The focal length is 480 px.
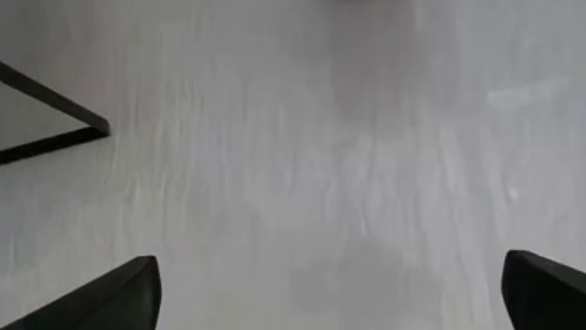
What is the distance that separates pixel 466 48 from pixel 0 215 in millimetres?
354

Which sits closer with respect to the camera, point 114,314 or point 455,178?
point 114,314

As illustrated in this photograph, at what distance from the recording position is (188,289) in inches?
12.57

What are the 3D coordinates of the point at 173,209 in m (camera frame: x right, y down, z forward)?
(-0.083, 0.031, 0.332)

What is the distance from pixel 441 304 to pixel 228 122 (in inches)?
7.35

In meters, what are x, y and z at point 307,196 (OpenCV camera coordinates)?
(0.009, 0.021, 0.321)

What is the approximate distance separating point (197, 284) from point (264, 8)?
0.201 metres

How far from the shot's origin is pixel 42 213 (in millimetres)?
346

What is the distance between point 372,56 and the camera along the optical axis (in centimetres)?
33.4

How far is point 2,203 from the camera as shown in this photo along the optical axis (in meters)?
0.352

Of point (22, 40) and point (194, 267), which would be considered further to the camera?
point (22, 40)

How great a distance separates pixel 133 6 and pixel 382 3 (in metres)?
0.184

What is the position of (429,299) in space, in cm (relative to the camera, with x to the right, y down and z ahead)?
(8.6, 8.5, 29.7)

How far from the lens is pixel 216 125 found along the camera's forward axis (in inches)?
13.39

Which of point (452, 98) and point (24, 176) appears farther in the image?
point (24, 176)

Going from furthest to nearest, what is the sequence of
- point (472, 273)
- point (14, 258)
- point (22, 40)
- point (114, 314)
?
point (22, 40), point (14, 258), point (472, 273), point (114, 314)

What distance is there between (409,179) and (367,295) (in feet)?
0.261

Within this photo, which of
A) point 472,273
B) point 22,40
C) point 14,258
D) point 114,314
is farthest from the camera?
point 22,40

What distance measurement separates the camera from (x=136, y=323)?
3.44 inches

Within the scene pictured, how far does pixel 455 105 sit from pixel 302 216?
0.124 m

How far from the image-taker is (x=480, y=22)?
328mm

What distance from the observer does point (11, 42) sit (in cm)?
37.8

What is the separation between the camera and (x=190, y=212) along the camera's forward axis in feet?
1.083
